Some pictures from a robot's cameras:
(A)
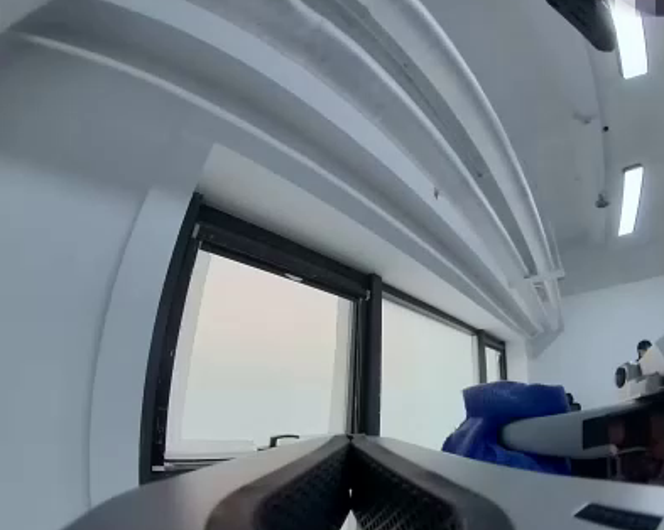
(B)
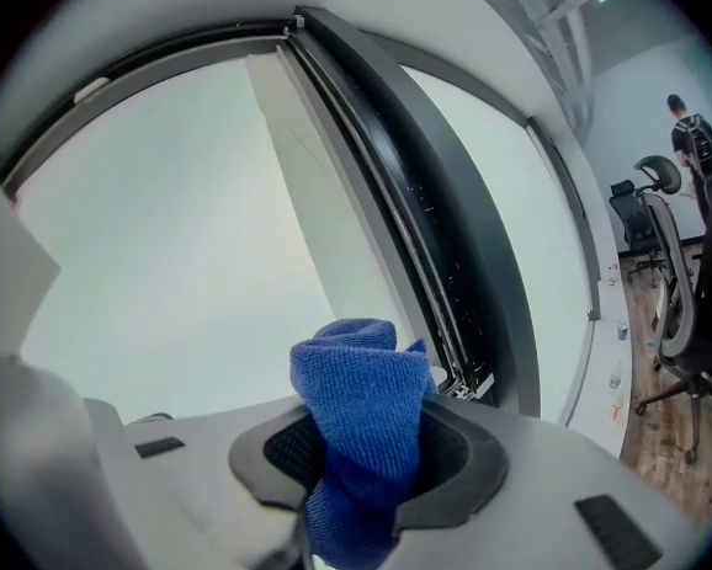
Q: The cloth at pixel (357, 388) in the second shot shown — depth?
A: Approx. 6.5 centimetres.
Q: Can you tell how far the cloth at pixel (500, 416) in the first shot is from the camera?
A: Approx. 14.8 centimetres.
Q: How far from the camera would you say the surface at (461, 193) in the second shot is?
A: Approx. 16.8 centimetres.
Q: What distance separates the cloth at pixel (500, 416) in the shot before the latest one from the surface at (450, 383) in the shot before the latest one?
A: Approx. 188.0 centimetres.
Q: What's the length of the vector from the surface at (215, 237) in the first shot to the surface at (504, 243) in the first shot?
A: Approx. 146.9 centimetres.
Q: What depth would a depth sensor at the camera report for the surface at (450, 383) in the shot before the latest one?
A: Approx. 167.4 centimetres.
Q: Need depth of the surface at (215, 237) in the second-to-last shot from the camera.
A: Approx. 84.5 centimetres.
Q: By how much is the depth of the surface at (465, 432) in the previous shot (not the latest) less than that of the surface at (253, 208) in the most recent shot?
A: 5.6 centimetres.
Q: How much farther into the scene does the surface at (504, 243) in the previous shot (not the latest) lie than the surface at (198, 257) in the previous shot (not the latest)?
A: Approx. 43.2 centimetres.
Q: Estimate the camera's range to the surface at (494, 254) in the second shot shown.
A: Approx. 17.5 centimetres.
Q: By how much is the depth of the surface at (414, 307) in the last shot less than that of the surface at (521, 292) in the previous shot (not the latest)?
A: 157.7 centimetres.
